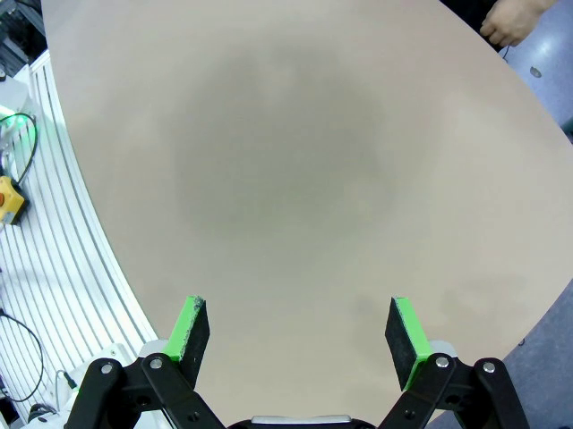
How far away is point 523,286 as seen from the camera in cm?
30.8

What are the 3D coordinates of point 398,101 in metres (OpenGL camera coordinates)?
(0.137, 0.146, -0.363)

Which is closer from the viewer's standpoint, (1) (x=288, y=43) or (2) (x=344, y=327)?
(2) (x=344, y=327)

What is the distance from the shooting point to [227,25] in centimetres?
41.0

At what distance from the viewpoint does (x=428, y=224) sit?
332mm

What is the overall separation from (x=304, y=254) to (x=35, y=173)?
642 mm

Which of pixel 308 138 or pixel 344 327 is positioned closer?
pixel 344 327

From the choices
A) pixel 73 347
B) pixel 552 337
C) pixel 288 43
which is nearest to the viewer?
pixel 288 43

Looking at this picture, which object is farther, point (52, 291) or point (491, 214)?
point (52, 291)

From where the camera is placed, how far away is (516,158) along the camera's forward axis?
0.34 m

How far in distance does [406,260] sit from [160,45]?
452 mm

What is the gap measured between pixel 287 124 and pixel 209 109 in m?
0.10

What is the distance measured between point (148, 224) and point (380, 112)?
1.006 ft

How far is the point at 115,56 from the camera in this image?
0.42 meters

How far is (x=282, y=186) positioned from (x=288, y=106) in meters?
0.10

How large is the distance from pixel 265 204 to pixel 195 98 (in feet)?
0.57

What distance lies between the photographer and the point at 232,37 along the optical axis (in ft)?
1.32

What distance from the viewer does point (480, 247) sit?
1.056ft

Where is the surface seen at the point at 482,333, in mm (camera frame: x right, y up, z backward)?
(220, -128, -303)

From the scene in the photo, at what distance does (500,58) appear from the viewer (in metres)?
0.37

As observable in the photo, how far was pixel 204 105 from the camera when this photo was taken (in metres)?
0.38

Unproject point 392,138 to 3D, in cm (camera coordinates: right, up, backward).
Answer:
(12.2, 9.4, -35.4)

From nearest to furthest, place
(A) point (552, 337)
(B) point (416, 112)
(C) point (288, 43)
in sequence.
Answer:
(B) point (416, 112) → (C) point (288, 43) → (A) point (552, 337)
